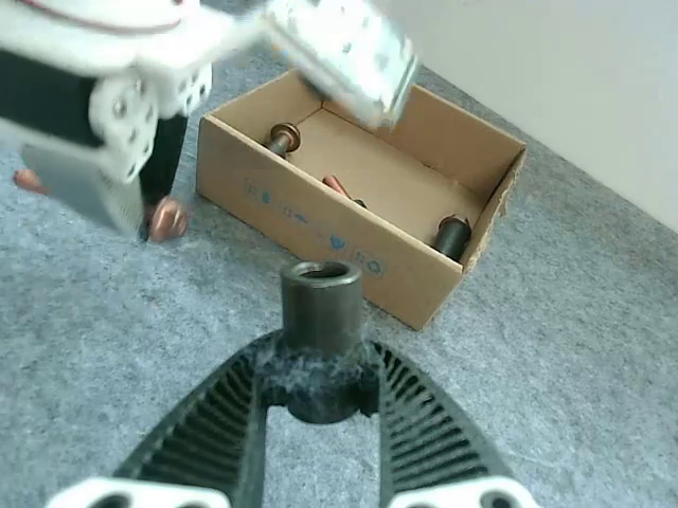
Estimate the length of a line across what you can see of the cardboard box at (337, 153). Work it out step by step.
Physical size ≈ 16.0 cm
Endpoints: (244, 95), (486, 246)
Size in pixels = √((486 − 244)² + (246 − 95)²) = 285 px
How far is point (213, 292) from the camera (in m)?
0.236
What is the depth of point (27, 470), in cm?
16.5
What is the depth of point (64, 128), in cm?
13.0
